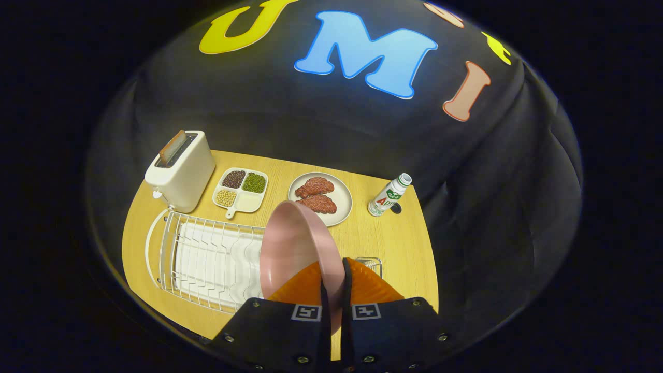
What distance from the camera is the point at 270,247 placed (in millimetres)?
238

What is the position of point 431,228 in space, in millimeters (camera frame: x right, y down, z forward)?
(545, 234, 853)

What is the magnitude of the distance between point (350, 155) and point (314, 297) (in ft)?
1.91

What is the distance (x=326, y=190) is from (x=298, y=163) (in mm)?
178

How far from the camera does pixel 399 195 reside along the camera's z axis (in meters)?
0.46

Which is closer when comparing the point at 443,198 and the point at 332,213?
the point at 332,213

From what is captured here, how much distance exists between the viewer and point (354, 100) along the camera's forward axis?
43.1cm

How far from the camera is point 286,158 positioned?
62.9cm

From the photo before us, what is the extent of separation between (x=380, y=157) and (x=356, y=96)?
289mm

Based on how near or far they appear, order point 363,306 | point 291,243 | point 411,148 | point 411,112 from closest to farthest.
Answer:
point 363,306 < point 291,243 < point 411,112 < point 411,148

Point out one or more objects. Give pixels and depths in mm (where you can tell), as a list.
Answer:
- toaster [179,169]
- white dish rack [207,259]: 302 mm
- pink plate [292,248]: 222 mm
- wooden counter [398,243]: 514 mm
- wire basket [371,264]

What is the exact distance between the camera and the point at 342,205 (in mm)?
537

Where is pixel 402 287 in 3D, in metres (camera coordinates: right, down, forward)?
(0.195, 0.323, 0.408)

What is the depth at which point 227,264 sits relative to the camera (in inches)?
12.52

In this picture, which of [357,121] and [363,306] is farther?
[357,121]

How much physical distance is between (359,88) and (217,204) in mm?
562

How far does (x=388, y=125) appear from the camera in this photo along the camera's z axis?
1.632 ft

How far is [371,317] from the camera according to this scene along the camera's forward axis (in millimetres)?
57
